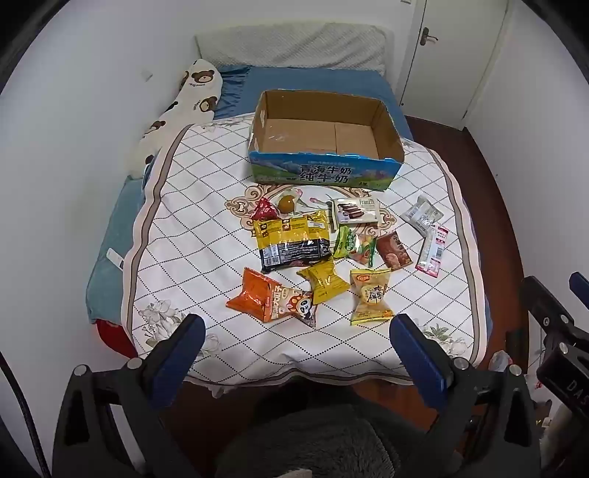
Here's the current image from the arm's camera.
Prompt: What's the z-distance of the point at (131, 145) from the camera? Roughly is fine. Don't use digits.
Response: Seven hundred ninety millimetres.

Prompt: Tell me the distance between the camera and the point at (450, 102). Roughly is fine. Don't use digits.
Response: One thousand three hundred sixty-eight millimetres.

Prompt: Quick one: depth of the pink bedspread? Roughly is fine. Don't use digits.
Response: No pink bedspread in this image.

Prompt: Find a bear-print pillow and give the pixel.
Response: (184, 107)

